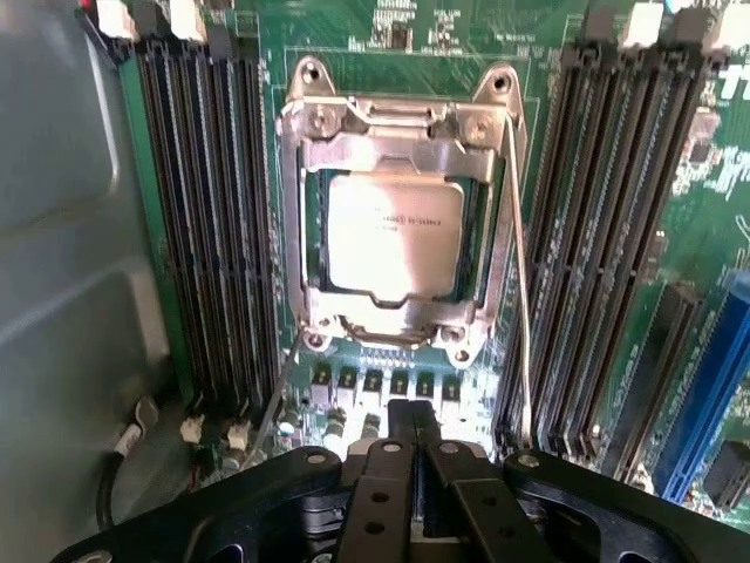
### The small square silver-topped cpu @ [394, 225] width?
43 millimeters

### What is the depth value of the small square silver-topped cpu @ [394, 225]?
149 millimeters

